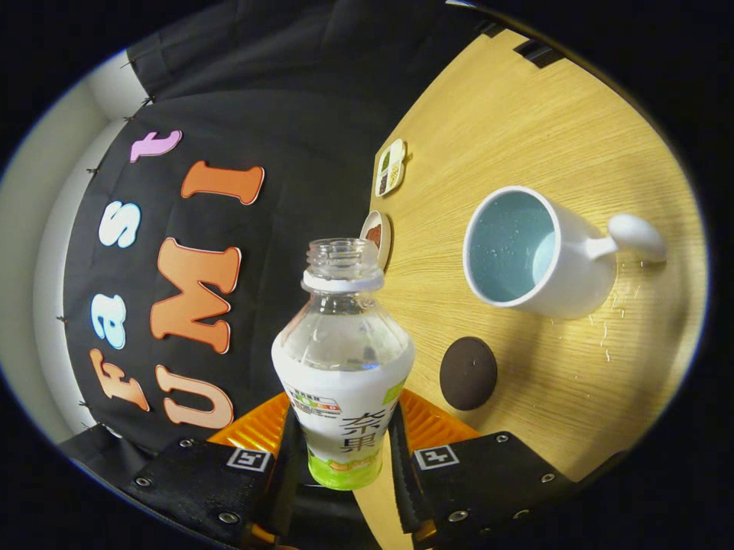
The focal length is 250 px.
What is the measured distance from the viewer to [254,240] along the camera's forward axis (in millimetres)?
712

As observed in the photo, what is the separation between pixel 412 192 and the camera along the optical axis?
0.55 metres

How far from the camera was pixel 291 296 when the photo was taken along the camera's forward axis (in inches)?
28.47

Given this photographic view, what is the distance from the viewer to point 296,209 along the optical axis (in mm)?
760

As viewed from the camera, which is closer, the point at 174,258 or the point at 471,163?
the point at 471,163

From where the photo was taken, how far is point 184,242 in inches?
25.44

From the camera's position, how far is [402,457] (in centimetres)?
7.1

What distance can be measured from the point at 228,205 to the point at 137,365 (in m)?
0.75

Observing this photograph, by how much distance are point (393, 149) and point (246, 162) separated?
0.51 m

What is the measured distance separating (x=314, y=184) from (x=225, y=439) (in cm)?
84.6

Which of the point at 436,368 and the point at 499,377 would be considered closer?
the point at 499,377

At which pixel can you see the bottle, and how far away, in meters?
(343, 360), 0.084 meters

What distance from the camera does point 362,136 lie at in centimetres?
86.0

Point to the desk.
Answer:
(537, 114)

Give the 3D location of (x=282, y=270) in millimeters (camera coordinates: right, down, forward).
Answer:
(-253, -19, 724)

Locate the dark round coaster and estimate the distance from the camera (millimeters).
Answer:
[469, 373], 283 millimeters

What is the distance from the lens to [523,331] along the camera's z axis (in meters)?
0.23

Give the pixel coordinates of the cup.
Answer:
[533,256]

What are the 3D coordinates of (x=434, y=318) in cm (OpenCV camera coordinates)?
(11.1, 8.1, 39.3)

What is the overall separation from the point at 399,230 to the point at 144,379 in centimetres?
101.5

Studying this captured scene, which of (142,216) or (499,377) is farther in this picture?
(142,216)
